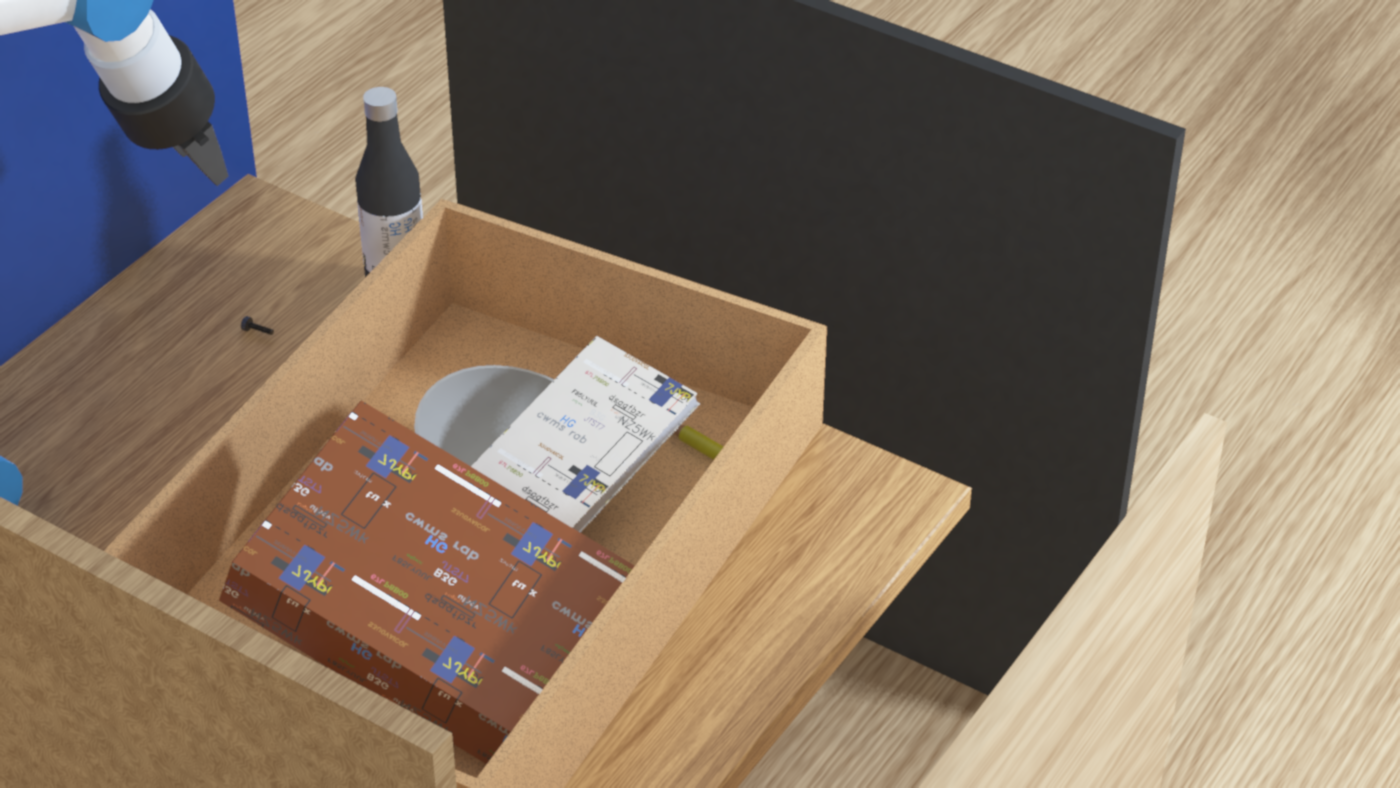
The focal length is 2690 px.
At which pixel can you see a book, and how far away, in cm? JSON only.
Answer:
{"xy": [588, 433], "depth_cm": 234.0}

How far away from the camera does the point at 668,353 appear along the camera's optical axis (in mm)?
2497

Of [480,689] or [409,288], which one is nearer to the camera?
[480,689]

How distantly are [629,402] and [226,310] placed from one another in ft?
1.540

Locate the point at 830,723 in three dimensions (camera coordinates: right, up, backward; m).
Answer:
(0.151, -0.380, -3.106)

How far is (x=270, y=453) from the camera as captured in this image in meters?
2.362

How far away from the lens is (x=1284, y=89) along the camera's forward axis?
4.044 meters

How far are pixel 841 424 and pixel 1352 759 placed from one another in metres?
0.702

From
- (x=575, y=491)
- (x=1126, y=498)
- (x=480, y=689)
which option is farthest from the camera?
(x=1126, y=498)

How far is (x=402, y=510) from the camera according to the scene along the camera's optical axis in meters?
2.208

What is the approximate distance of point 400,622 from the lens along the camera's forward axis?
2.140 meters

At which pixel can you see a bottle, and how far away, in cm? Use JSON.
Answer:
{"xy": [385, 181], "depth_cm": 249.4}

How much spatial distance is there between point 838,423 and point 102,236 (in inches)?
34.01

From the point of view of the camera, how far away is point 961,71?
2616mm

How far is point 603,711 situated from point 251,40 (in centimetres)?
219.2

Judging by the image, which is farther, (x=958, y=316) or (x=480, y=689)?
(x=958, y=316)

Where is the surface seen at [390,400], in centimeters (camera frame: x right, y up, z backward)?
(-28.7, -0.6, -249.2)

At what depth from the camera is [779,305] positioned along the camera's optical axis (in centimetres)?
295.5

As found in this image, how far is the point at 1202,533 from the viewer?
2.284 metres
